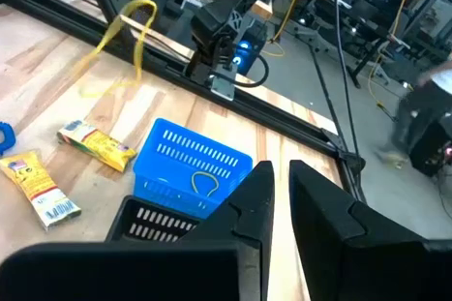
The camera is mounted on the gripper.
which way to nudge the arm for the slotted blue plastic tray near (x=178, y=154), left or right Looks like left.
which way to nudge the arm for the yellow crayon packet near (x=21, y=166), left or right Looks like left.
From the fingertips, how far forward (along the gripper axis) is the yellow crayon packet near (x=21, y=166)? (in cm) 19.4 cm or so.
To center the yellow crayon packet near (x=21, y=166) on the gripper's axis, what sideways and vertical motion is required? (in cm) The alignment correction needed for the yellow crayon packet near (x=21, y=166) in the end effector's frame is 25.9 cm to the left and 10.2 cm down.
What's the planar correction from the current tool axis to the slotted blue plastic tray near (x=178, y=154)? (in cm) Shift 12.9 cm to the left and 15.1 cm down.
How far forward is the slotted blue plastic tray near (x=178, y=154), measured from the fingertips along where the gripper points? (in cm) 32.6 cm.
